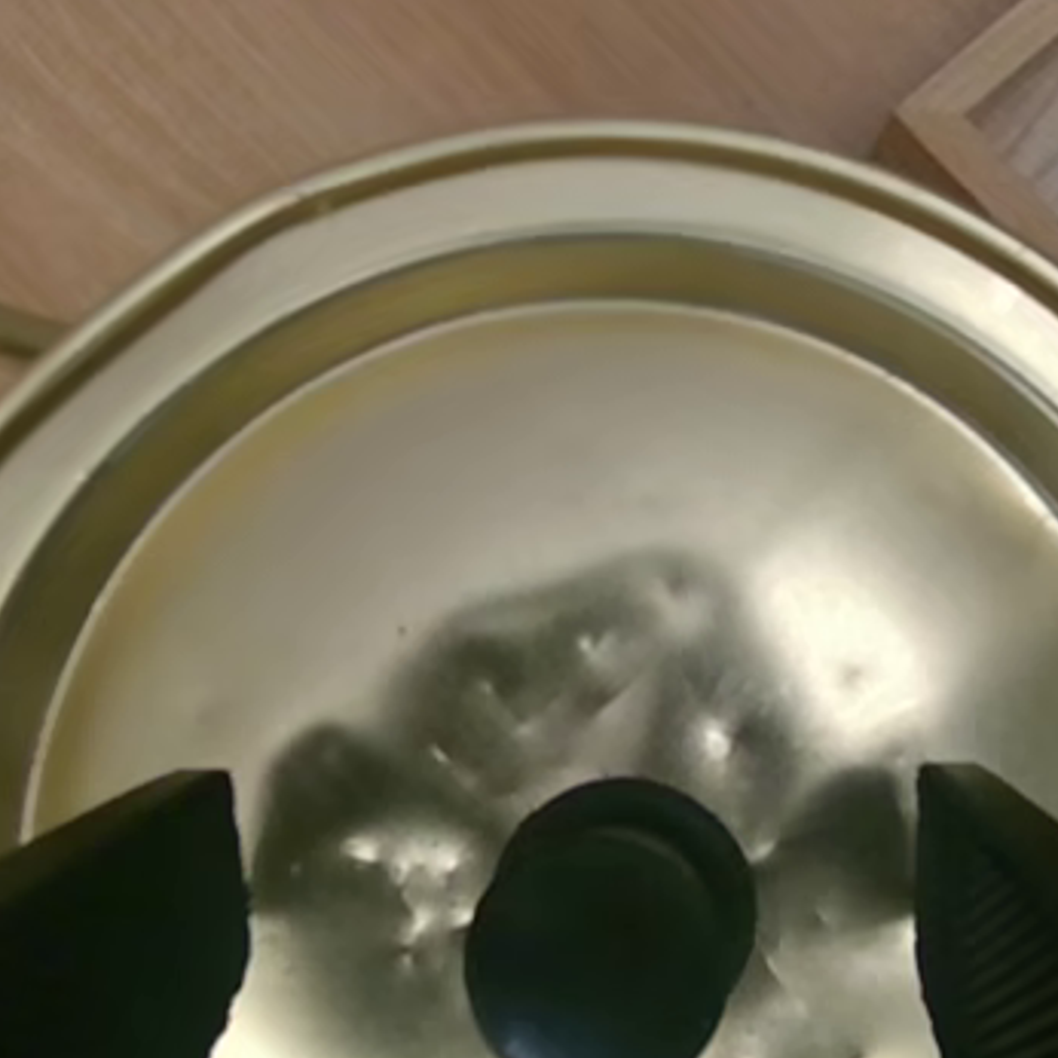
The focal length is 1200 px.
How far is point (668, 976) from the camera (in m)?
0.10
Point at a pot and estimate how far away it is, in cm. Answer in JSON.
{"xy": [530, 466], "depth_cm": 13.4}
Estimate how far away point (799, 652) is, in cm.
13.0
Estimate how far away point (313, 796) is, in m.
0.13
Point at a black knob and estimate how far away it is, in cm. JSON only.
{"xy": [610, 940], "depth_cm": 10.2}
